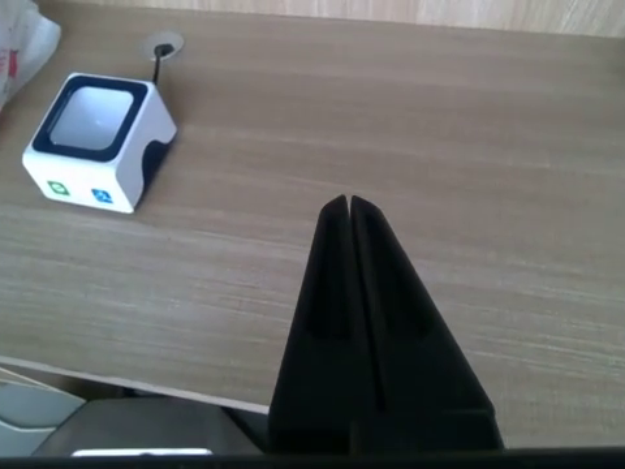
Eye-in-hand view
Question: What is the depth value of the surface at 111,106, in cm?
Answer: 40.0 cm

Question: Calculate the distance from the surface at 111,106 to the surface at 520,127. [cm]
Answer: 42.4 cm

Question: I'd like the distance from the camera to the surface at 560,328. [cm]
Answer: 34.9 cm

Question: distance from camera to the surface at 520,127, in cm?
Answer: 46.5 cm

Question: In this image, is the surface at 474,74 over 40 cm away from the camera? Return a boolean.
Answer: true

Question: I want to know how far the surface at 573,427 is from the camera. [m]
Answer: 0.310 m

